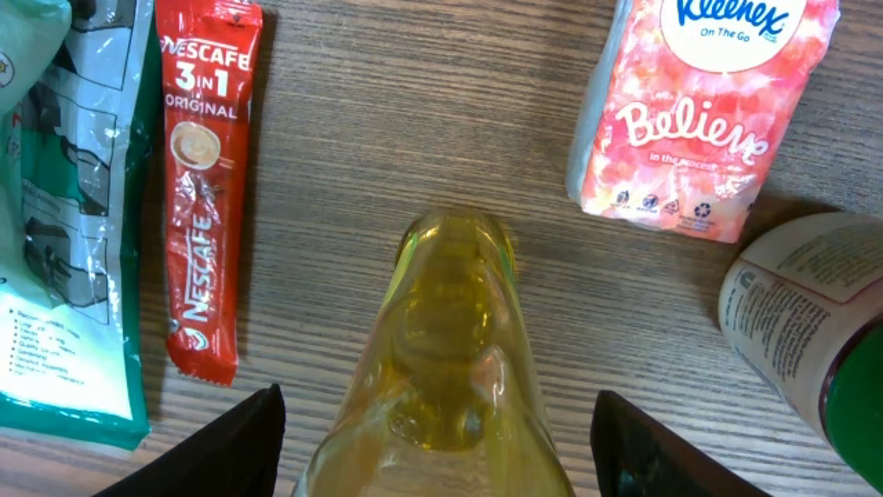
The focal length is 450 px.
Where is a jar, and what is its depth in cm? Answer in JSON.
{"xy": [807, 325], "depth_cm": 12.7}
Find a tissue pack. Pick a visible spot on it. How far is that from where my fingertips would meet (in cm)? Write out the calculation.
Where the fingertips would meet: at (436, 411), depth: about 9.5 cm
Tissue pack: at (705, 111), depth: about 13.0 cm
Forward = object depth - fingertip depth = 13.0 - 9.5 = 3.5 cm
Right of the fingertips: about 7.9 cm
Down from the fingertips: about -7.5 cm
Distance = sqrt(forward^2 + right^2 + down^2) = sqrt(3.5^2 + 7.9^2 + (-7.5)^2) = 11.4 cm
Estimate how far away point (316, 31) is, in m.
0.15
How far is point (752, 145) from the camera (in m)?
0.13
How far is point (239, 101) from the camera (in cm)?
15.6
